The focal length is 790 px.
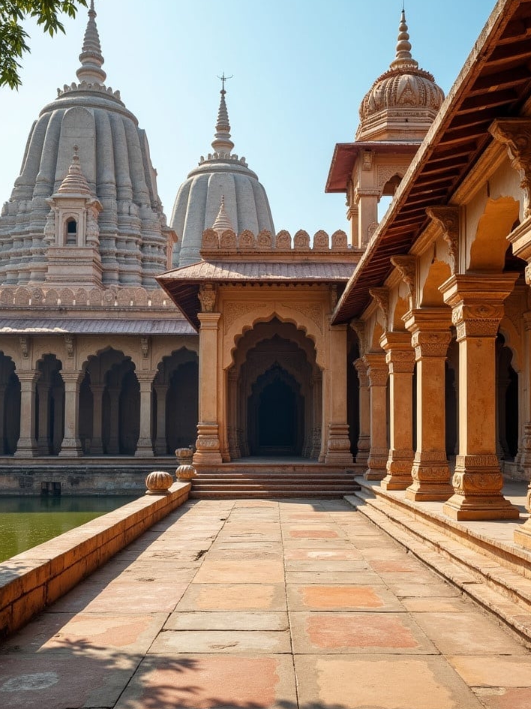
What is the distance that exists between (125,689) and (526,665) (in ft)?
7.30

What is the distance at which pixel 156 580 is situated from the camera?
7102mm

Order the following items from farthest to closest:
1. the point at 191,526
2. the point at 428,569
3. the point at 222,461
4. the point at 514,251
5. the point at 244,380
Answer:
the point at 244,380
the point at 222,461
the point at 191,526
the point at 428,569
the point at 514,251

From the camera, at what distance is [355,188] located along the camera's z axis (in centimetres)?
2021

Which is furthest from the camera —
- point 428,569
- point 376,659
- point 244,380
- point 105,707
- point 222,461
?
point 244,380

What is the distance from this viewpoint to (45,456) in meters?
25.4

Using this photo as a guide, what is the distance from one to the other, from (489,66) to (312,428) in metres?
17.3

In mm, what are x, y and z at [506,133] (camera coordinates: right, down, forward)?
(1872, -1712, 6166)

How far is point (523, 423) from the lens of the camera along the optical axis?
14597 millimetres

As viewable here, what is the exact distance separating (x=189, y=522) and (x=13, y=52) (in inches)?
268

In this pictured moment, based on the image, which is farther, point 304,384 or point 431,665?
point 304,384

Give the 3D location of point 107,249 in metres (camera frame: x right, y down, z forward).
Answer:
(-7.14, -4.75, 36.05)

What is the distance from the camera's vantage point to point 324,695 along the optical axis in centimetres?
395

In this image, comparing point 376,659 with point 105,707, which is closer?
point 105,707

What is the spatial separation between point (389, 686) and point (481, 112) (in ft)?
14.6

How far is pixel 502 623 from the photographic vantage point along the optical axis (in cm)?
538

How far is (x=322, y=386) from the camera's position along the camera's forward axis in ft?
64.1

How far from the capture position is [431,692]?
3992 mm

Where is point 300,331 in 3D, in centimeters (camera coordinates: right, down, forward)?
(95, -62, 2172)

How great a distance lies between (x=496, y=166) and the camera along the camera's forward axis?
7.10m

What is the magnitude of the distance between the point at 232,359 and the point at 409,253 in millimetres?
7478

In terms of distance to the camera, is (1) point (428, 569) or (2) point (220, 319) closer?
(1) point (428, 569)

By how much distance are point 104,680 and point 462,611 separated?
9.19 feet
